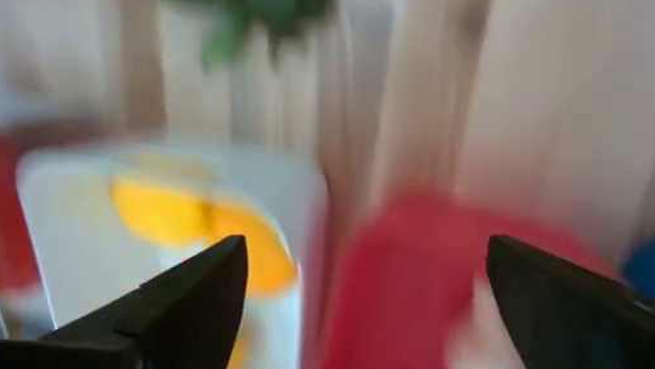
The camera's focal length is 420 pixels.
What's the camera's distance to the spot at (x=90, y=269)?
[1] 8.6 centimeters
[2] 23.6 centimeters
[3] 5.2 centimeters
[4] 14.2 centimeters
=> 2
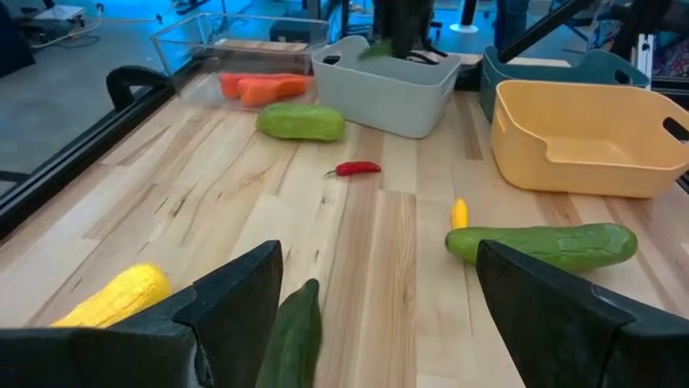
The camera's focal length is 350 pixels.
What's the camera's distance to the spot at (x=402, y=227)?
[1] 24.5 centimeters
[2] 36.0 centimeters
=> 2
